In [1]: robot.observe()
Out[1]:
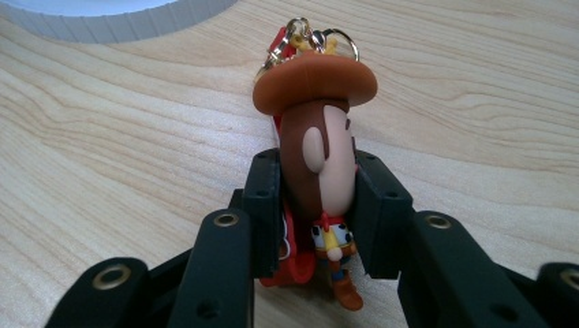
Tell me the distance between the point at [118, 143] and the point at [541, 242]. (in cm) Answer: Around 16.9 centimeters, point to point.
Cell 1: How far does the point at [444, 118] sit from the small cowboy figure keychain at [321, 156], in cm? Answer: My estimate is 8.2 centimeters.
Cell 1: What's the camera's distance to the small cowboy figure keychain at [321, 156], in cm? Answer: About 8.2 centimeters.
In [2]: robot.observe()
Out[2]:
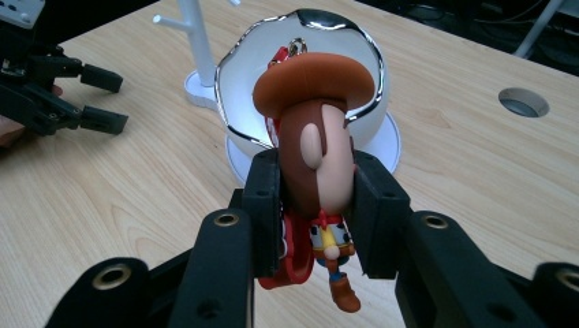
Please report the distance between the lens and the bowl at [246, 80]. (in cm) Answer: That's 27.2 centimeters.
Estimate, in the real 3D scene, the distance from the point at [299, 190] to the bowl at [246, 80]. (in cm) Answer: 20.7 centimeters or so.
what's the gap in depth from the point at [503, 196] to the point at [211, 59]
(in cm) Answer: 6.7 centimeters.
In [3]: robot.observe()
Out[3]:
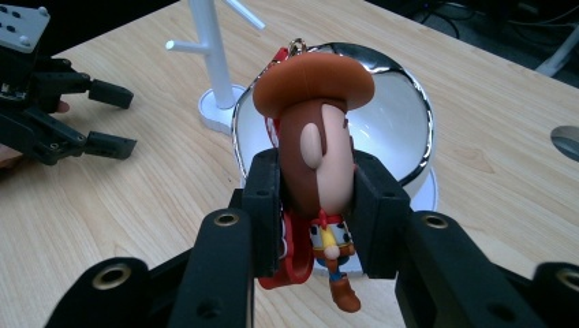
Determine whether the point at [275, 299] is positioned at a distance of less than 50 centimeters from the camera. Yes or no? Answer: yes
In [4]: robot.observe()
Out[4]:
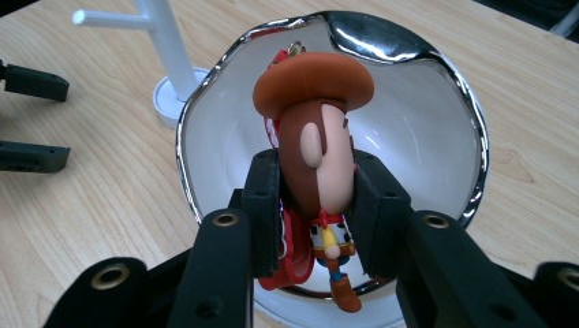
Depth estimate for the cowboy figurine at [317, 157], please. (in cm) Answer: Depth: 8.4 centimeters.
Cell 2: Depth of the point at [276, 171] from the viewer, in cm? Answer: That's 9.0 centimeters.
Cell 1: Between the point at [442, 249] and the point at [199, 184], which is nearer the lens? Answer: The point at [442, 249] is in front.
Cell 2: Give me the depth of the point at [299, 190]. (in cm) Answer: Maybe 8.8 centimeters.
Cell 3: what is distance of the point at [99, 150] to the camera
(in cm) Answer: It's 26.9 centimeters away.
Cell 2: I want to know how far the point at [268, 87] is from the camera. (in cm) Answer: Around 9.1 centimeters.
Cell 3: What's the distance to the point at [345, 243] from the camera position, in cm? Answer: The point at [345, 243] sits about 8.4 centimeters away.
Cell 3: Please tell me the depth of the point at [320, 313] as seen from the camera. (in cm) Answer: I'd estimate 21.0 centimeters.
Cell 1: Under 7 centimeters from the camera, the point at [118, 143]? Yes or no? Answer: no
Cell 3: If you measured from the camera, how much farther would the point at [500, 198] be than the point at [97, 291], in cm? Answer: That's about 20.2 centimeters.
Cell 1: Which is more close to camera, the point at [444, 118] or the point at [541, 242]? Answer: The point at [541, 242], it seems.
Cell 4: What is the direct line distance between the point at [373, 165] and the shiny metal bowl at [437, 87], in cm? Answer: My estimate is 6.1 centimeters.
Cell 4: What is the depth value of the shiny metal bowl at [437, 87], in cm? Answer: The shiny metal bowl at [437, 87] sits about 12.5 centimeters away.
